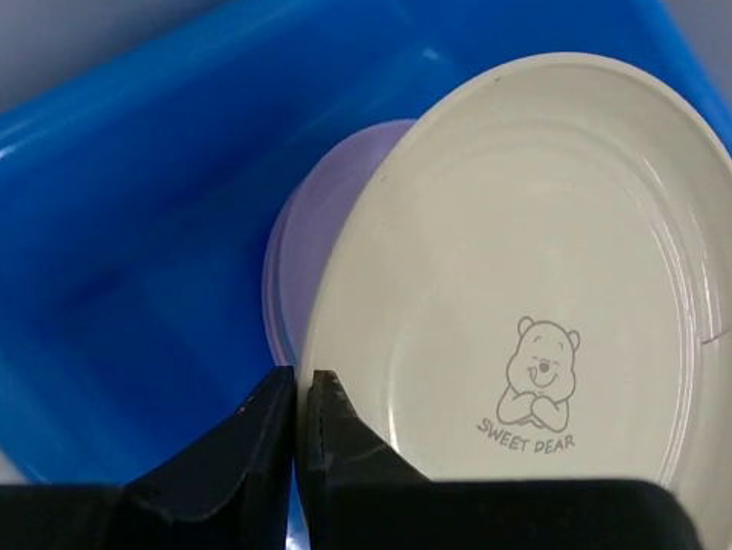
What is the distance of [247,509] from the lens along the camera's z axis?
65 mm

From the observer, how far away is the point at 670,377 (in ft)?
0.680

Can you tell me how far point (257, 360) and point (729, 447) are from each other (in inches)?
8.31

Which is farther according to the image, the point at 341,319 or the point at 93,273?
the point at 93,273

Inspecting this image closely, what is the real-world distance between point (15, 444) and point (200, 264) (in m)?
0.162

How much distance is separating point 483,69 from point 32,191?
0.306 m

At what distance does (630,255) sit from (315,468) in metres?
0.152

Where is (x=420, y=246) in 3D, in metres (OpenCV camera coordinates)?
(0.015, -0.008, 0.163)

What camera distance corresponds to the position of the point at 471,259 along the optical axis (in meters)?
0.172

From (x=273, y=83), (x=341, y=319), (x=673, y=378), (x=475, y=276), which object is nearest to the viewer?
(x=341, y=319)

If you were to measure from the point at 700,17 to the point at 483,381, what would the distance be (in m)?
0.359

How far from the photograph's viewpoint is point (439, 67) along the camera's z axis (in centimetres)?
40.4

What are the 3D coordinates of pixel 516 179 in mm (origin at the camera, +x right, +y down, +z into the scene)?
(44, -28, 178)

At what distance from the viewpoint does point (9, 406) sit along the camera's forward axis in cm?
15.6

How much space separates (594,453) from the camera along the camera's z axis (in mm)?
191

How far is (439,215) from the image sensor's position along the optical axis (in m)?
0.166

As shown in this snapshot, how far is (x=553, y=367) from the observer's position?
18.5cm

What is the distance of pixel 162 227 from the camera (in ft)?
0.988

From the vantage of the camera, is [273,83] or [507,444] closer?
[507,444]

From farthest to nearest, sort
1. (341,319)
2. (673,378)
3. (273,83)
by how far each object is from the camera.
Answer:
1. (273,83)
2. (673,378)
3. (341,319)

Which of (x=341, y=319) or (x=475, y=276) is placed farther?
(x=475, y=276)

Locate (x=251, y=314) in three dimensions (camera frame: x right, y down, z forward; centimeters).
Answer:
(-6.0, 2.1, 31.2)

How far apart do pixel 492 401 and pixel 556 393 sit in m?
0.024
